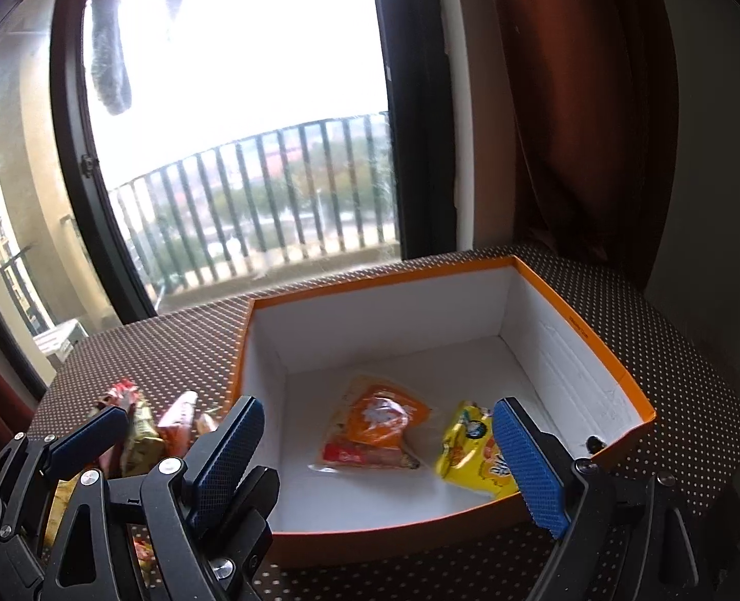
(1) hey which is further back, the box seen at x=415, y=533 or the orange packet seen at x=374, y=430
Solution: orange packet
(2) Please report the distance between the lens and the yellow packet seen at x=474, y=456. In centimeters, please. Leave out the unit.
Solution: 21.7
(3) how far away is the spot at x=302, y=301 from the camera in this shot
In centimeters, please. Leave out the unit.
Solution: 30.4
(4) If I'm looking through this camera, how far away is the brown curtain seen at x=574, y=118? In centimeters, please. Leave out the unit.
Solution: 37.9
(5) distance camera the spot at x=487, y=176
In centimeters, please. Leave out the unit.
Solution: 53.1
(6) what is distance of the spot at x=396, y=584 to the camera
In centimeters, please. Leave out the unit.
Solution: 16.2
